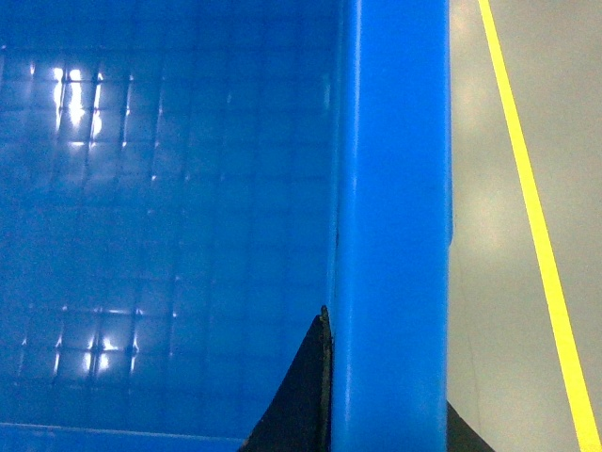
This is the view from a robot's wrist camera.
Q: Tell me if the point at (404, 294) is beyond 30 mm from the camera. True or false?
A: True
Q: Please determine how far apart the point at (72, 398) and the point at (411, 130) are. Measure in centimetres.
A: Somewhere around 24.5 cm.
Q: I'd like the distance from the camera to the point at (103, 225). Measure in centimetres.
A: Roughly 23.1 cm.
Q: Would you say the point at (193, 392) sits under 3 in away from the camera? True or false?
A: False
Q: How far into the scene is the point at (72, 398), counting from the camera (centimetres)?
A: I'd say 21.7 cm.
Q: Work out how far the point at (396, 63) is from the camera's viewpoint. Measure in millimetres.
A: It's about 67 mm away.
